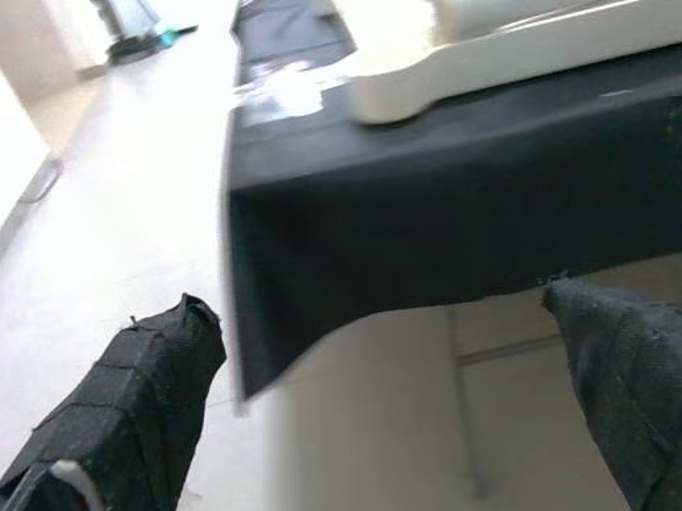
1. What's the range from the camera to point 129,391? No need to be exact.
Somewhere near 71 mm.
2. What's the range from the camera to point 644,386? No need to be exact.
Somewhere near 73 mm.
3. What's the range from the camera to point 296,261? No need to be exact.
Somewhere near 328 mm.
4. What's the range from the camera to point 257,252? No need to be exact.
Somewhere near 322 mm.
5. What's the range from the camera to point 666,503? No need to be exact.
Somewhere near 68 mm.
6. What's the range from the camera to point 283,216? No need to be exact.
Somewhere near 320 mm.
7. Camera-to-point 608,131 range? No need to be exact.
It's 296 mm away.
